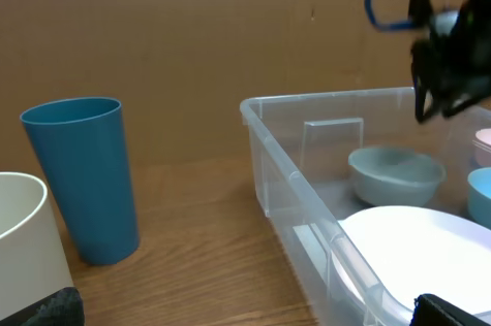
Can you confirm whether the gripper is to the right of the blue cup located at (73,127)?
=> Yep
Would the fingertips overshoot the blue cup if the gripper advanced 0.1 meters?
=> Nope
